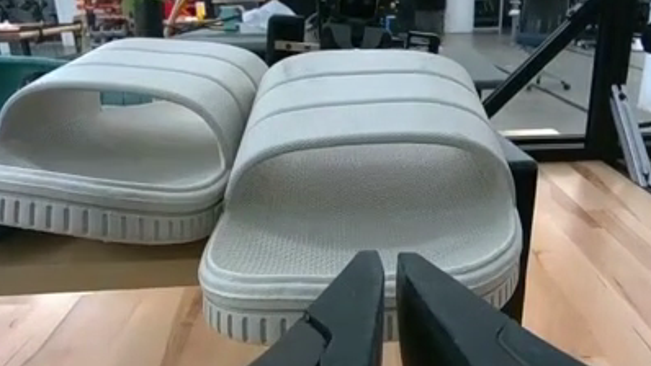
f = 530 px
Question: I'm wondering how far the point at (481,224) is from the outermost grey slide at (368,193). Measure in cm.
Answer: 3.7 cm

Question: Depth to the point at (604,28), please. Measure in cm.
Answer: 72.9 cm

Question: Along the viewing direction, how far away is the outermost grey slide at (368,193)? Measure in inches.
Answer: 6.7 in

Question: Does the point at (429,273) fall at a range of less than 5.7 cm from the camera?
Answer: No

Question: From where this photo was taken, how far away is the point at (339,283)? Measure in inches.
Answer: 3.5 in

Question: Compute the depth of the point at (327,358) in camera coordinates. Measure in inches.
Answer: 2.5 in

